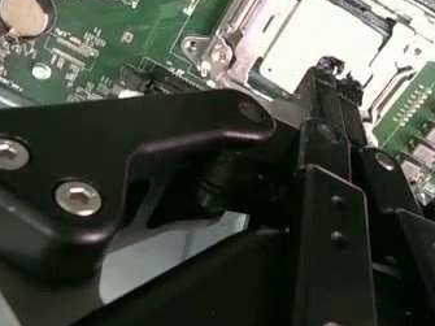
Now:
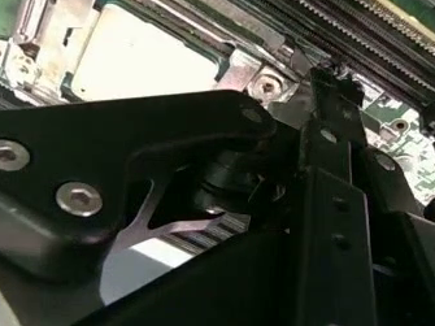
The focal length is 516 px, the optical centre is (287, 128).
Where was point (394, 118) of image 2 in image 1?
out of view
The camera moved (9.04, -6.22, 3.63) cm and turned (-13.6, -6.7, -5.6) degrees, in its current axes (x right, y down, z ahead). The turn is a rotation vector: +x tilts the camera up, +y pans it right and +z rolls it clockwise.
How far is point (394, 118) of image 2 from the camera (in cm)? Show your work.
Match in image 1: out of view, so can't triangulate
Estimated depth: about 16.9 cm
